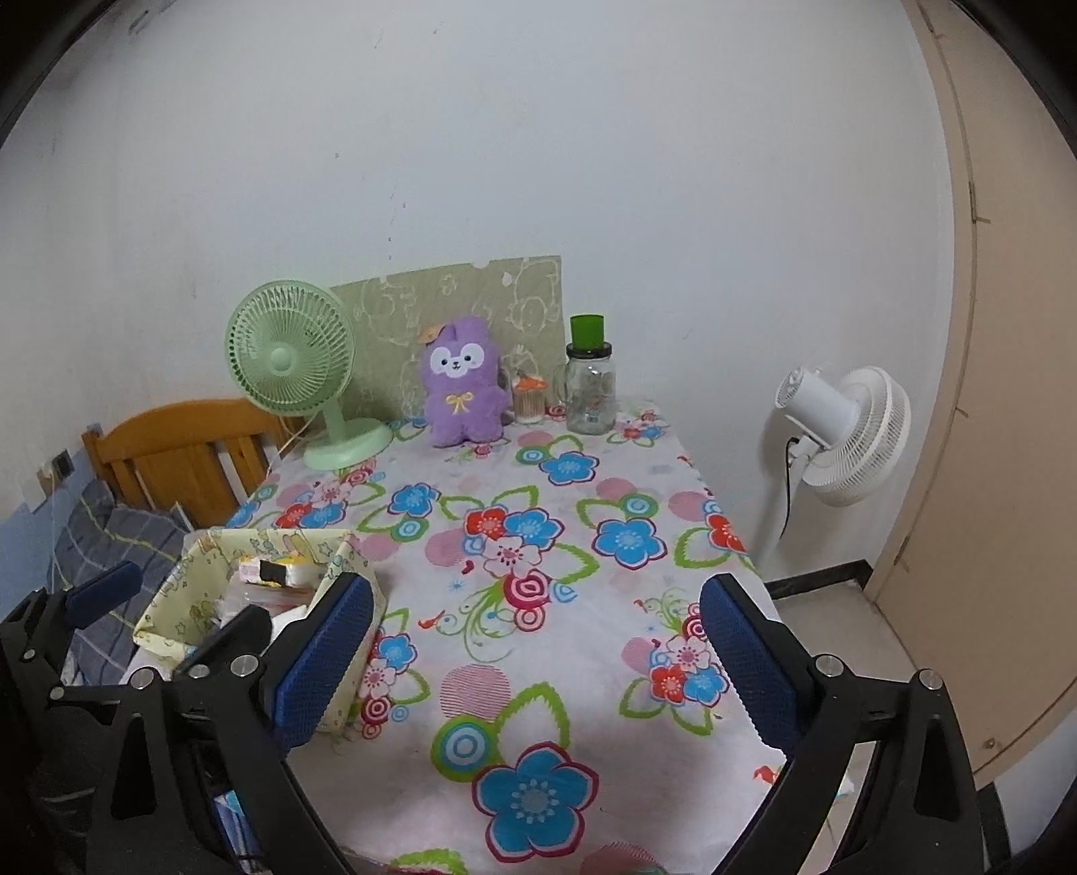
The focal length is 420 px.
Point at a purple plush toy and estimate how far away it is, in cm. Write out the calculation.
Position in the image: (462, 391)
Edges: (424, 385), (497, 378)
Apparent size = sqrt((497 - 424)**2 + (385 - 378)**2) = 73 px
True size ~ 12.3 cm
Distance = focal length * true size / apparent size = 420 * 12.3 / 73 = 70.8 cm
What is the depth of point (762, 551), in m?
0.999
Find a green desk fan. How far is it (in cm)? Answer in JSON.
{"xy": [297, 377], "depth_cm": 52.1}
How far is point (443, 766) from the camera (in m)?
0.233
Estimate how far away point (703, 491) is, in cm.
50.2
